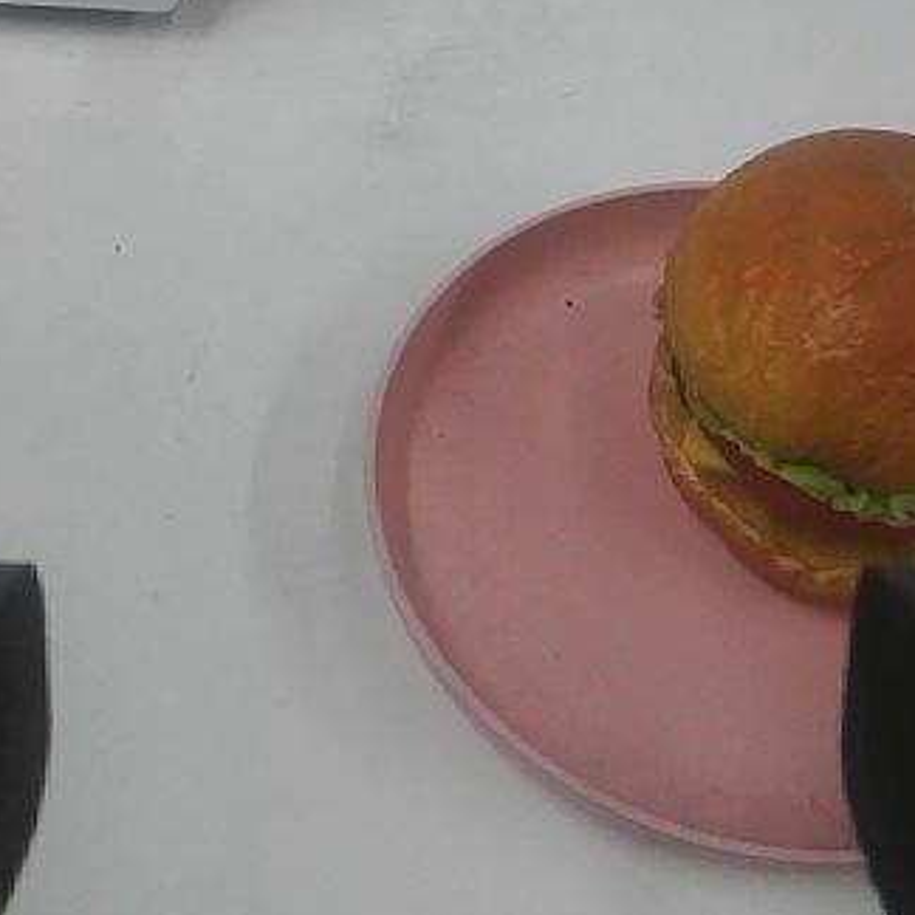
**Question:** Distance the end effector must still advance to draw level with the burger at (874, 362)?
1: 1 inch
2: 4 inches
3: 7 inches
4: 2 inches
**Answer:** 3

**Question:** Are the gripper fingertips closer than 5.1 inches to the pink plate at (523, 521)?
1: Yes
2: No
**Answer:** 2

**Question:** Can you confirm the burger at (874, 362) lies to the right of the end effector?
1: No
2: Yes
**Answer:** 2

